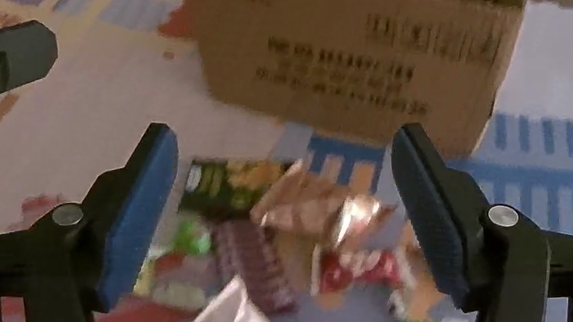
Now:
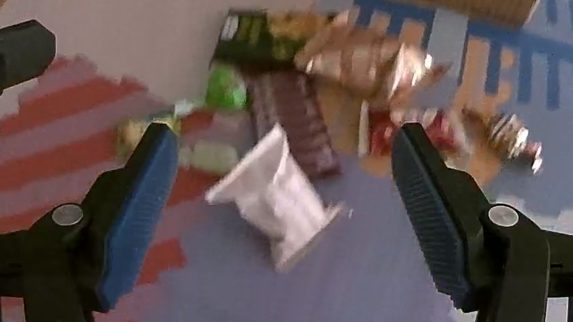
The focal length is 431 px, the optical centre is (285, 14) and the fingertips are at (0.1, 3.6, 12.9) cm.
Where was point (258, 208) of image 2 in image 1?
out of view
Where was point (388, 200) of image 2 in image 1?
out of view
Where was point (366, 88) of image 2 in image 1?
[317, 234]
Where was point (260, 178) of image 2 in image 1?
[223, 320]
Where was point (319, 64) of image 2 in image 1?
[272, 217]
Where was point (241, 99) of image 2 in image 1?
[206, 246]
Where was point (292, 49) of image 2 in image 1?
[249, 201]
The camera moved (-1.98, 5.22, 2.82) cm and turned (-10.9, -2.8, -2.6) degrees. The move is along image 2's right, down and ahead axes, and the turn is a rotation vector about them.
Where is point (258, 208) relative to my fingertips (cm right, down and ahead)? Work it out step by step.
In image 1: out of view, so can't triangulate
Estimated depth ≈ 19.3 cm
Right of the camera ≈ -1.3 cm
Down from the camera ≈ 9.4 cm
From the fingertips = (right, down, depth) - fingertips = (-1.3, 9.4, 19.3) - (0.1, 3.6, 12.9) = (-1.4, 5.8, 6.4) cm
Between the fingers? no
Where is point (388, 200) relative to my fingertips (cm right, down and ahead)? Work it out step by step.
In image 1: out of view, so can't triangulate
Estimated depth ≈ 22.1 cm
Right of the camera ≈ 5.8 cm
Down from the camera ≈ 10.5 cm
From the fingertips = (right, down, depth) - fingertips = (5.8, 10.5, 22.1) - (0.1, 3.6, 12.9) = (5.7, 6.9, 9.2) cm
Between the fingers? no
